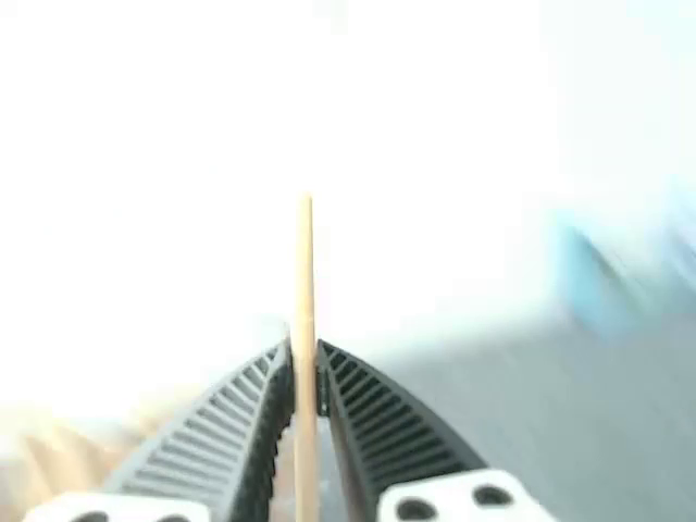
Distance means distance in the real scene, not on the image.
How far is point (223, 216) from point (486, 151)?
283mm

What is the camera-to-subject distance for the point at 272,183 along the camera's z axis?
19.24 inches

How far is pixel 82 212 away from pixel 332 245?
245 millimetres

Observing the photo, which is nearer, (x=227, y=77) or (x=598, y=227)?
(x=227, y=77)

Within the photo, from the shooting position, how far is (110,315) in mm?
521

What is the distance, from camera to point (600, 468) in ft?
1.289

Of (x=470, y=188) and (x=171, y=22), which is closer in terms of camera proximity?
(x=171, y=22)

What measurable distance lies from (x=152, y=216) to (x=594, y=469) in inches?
17.43

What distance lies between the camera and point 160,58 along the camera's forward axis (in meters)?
0.397

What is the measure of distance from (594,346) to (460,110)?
0.884 feet

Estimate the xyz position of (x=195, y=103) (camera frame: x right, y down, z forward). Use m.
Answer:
(-0.124, -0.135, 0.427)

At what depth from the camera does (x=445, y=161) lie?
0.518 m

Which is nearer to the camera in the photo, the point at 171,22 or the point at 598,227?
the point at 171,22

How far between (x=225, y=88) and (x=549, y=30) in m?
0.308

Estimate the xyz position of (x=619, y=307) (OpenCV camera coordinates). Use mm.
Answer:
(303, 51, 535)

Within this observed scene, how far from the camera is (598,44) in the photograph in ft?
1.582

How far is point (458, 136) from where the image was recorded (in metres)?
0.507

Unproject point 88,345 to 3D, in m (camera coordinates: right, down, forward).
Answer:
(-0.264, 0.089, 0.522)

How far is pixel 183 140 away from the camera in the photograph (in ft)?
1.453

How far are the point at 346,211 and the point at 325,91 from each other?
0.126m

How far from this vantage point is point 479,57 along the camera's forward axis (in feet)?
1.532
